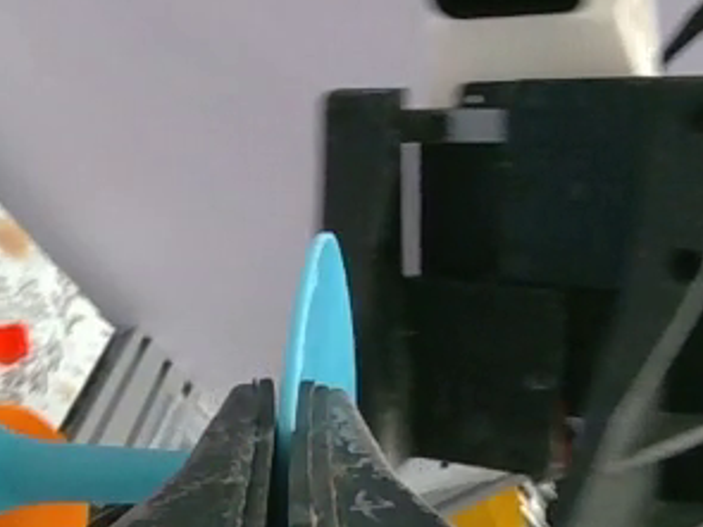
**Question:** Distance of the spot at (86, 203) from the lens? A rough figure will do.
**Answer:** 89 centimeters

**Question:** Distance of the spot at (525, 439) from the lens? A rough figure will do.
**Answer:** 27 centimeters

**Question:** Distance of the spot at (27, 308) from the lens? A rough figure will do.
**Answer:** 82 centimeters

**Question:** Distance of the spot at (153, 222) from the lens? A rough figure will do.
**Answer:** 89 centimeters

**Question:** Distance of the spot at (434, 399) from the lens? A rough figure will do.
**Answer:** 28 centimeters

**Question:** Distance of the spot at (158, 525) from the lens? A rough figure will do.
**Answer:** 9 centimeters

